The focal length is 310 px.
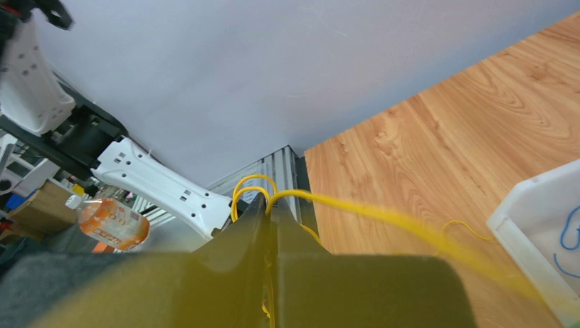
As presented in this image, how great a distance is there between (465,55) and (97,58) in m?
0.732

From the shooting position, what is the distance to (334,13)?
56.0 centimetres

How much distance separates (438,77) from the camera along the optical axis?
64.8cm

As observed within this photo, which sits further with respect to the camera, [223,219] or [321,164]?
[321,164]

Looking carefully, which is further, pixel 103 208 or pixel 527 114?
pixel 103 208

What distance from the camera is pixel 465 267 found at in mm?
376

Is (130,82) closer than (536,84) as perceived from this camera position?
No

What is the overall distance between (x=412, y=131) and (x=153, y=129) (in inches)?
21.82

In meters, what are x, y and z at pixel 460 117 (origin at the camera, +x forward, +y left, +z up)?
(0.531, -0.294, 0.081)

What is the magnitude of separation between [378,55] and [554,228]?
41.1 cm

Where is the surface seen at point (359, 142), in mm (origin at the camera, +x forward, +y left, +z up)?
(624, -140, 43)

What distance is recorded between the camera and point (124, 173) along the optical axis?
0.408m

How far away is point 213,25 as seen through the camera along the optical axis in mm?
560

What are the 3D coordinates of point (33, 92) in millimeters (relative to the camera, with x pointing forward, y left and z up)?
(316, 272, 76)

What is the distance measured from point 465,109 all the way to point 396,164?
0.500ft

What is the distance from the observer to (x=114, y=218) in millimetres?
735

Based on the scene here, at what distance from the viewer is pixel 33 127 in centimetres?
35.1

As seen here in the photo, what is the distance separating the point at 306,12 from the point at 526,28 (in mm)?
431

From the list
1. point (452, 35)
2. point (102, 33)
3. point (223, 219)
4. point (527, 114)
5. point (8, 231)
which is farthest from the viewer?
point (8, 231)

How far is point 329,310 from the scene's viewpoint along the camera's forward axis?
0.099 feet

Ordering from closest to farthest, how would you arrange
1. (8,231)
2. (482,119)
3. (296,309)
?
(296,309)
(482,119)
(8,231)

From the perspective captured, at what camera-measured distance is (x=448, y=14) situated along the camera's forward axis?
1.875ft

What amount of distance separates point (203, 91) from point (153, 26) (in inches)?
5.91
